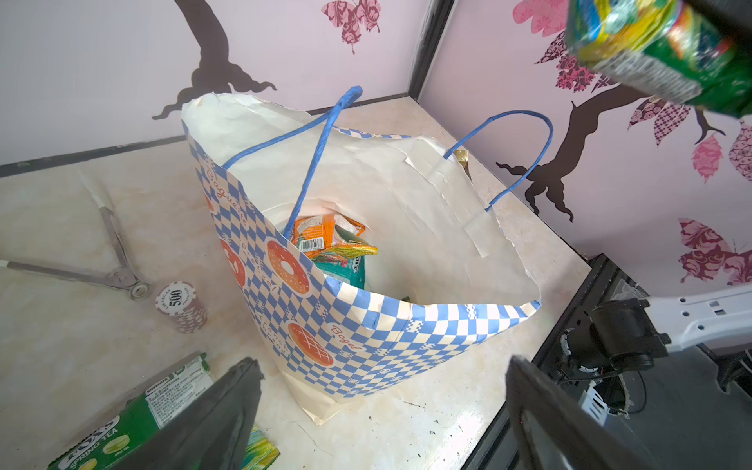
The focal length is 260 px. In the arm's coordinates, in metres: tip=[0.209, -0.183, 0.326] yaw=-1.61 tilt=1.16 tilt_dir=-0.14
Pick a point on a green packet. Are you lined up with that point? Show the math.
Green packet: pixel (351, 273)
Spot straight below the gripper: (321, 430)
Error right in the picture ≈ 0.018 m
Error up in the picture ≈ 0.181 m
Picture right, in the arm's axes = (cos(yaw), sin(yaw)) = (cos(-1.61), sin(-1.61)) = (-0.039, -0.999)
Picture up, in the arm's axes = (-sin(yaw), cos(yaw)) = (0.999, -0.039)
Move = error right * picture right + error up * picture up = 0.018 * (-0.039, -0.999) + 0.181 * (0.999, -0.039) = (0.180, -0.025) m
Goal = tip + move = (0.209, -0.183) + (0.180, -0.025) = (0.389, -0.208) m
Length of the move = sqrt(0.180^2 + (-0.025)^2) = 0.182 m
Lined up (within 0.02 m)? 0.182 >= 0.02, so no
